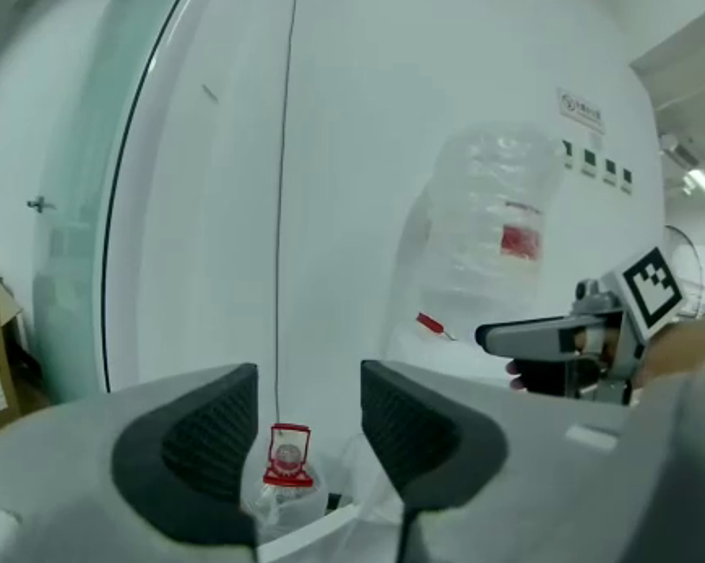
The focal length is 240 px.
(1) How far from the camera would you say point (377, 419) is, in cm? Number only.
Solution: 10.5
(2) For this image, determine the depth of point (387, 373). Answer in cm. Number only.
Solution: 10.5
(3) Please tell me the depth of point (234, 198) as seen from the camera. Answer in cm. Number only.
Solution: 61.2
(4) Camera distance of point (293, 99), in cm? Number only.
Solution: 57.4
